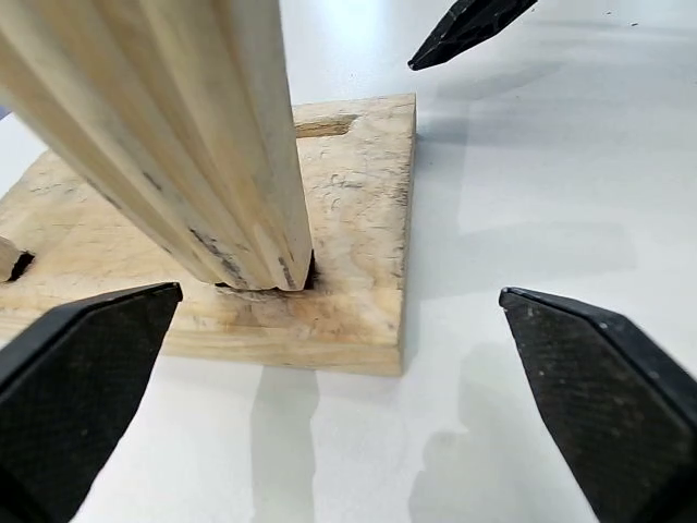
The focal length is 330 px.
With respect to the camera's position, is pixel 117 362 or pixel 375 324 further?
pixel 375 324

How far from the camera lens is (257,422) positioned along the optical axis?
4.64 inches

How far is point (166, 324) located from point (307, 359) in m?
0.048

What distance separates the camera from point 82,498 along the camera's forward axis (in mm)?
61

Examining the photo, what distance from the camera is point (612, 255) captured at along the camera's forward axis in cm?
13.2

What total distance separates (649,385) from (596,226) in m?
0.112

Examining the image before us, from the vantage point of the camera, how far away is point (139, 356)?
80 mm

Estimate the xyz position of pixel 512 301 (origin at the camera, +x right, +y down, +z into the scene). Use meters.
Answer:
(0.045, 0.006, 0.090)

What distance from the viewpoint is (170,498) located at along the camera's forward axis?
11.1 cm

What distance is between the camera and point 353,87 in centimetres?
24.3

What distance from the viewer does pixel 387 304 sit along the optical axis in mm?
110

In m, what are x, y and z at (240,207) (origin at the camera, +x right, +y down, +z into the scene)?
(-0.026, -0.017, 0.078)

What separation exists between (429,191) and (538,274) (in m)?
0.065

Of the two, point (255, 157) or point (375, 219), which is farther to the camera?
point (375, 219)

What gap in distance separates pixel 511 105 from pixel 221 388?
220mm

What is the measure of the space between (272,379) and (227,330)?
25mm

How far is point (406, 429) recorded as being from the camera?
0.108 meters

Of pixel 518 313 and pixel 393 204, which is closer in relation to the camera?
pixel 518 313

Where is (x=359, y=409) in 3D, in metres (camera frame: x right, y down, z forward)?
(0.004, 0.045, 0.114)

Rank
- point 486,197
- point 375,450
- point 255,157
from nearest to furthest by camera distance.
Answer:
point 255,157
point 375,450
point 486,197

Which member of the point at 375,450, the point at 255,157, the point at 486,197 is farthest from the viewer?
the point at 486,197

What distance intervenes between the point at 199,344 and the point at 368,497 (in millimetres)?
80

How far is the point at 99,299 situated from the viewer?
72mm
